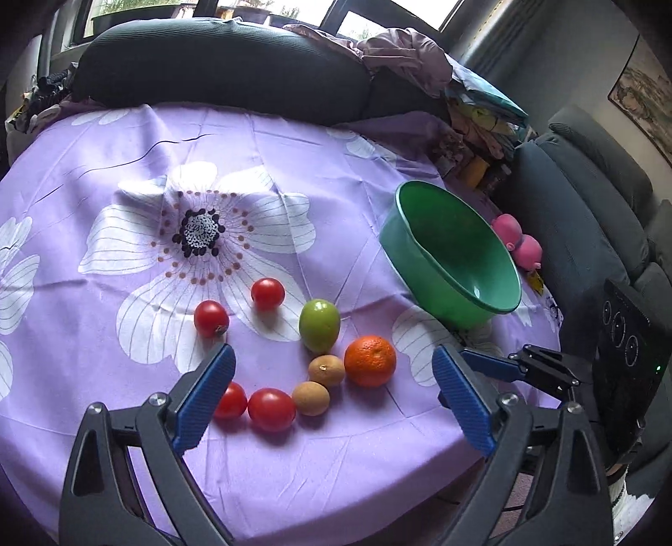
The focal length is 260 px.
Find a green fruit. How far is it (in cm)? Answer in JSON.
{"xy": [319, 324], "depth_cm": 19.3}
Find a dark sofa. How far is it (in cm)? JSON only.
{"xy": [219, 72], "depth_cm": 37.0}
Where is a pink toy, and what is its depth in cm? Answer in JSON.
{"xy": [517, 242], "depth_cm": 54.7}
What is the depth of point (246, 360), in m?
0.179
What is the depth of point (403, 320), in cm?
22.7
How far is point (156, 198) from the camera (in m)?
0.194
